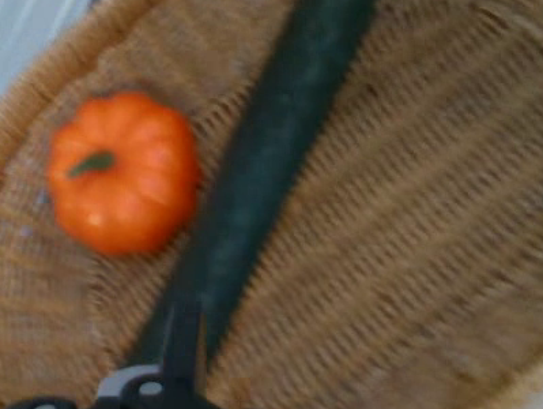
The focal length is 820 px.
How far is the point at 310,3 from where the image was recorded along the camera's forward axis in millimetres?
401

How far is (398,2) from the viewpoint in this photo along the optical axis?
0.43 metres

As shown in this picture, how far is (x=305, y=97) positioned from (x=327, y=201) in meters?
0.06

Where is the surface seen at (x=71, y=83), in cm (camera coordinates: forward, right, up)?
(42.5, -10.5, 6.3)

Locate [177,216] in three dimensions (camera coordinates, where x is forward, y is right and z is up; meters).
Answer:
(0.408, -0.047, -0.006)

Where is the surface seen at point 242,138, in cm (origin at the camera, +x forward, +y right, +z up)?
(38.9, -1.4, 3.1)

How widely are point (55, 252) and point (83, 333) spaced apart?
1.80 inches

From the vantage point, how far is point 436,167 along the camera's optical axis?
39.9cm

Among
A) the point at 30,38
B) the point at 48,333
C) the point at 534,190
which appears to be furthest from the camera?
the point at 30,38

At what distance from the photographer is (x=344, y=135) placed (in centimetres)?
41.8

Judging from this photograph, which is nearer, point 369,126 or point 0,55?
point 369,126

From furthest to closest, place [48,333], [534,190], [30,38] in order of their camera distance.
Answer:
[30,38] → [48,333] → [534,190]

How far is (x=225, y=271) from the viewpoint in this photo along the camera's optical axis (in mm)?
384

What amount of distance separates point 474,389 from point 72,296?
0.21 m

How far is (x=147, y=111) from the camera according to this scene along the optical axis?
0.41 metres

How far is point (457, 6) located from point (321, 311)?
0.17 m

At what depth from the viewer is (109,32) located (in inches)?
16.45

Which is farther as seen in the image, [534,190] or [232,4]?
[232,4]

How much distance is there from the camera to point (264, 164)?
15.04 inches

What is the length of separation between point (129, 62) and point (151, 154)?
6.4 cm

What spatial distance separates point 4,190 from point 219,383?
149 millimetres

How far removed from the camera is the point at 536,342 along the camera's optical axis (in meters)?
0.35

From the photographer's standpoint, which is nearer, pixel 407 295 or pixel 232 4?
pixel 407 295
